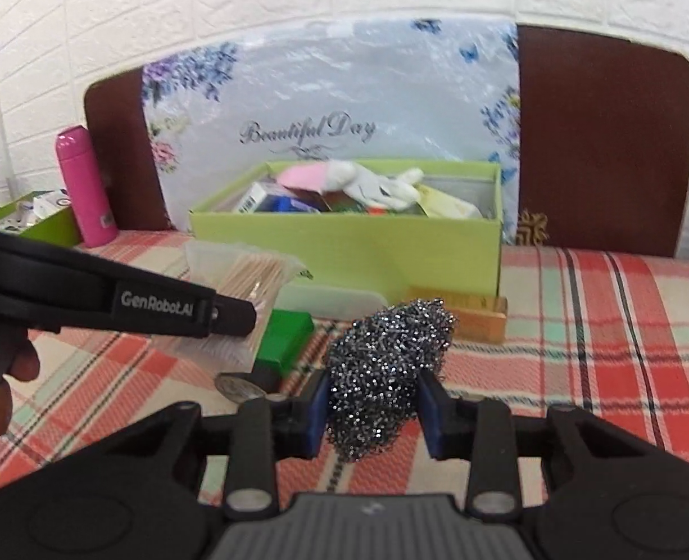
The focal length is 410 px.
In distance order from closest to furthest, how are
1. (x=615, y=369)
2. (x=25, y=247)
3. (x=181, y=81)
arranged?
(x=25, y=247), (x=615, y=369), (x=181, y=81)

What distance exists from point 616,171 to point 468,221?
22.9 cm

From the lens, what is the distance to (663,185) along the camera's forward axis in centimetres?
35.4

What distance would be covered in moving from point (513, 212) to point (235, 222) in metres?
0.295

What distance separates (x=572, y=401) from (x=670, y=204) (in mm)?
291

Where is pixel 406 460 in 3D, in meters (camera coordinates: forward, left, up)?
(0.230, -0.035, -0.107)

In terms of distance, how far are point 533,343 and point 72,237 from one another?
27.17 inches

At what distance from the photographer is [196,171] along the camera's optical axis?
53.7 cm

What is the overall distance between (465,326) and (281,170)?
30.3 centimetres

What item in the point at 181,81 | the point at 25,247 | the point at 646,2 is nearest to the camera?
the point at 25,247

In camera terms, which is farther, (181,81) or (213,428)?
(181,81)

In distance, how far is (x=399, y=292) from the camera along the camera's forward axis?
0.342 metres

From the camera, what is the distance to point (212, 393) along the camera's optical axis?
293 millimetres

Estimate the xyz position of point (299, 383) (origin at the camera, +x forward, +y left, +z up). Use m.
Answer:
(0.296, 0.033, -0.075)

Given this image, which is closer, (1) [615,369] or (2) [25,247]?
(2) [25,247]

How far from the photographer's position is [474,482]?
6.2 centimetres

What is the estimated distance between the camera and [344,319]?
35.5 cm

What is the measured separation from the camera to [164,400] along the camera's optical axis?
29.0 cm

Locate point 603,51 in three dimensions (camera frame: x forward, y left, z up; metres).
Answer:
(0.317, -0.258, 0.233)

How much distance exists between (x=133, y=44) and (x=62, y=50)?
0.669ft

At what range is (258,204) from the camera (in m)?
0.396

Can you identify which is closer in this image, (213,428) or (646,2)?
(213,428)

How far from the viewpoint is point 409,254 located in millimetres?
320
